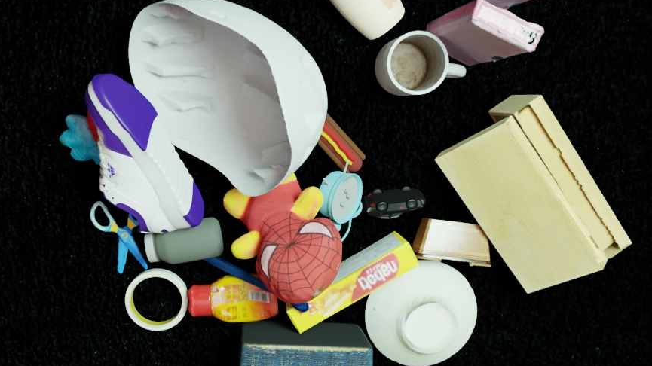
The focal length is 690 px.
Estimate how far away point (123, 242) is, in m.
1.02
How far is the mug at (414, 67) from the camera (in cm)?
97.0
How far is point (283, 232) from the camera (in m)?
0.91
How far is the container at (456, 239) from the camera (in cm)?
103.9
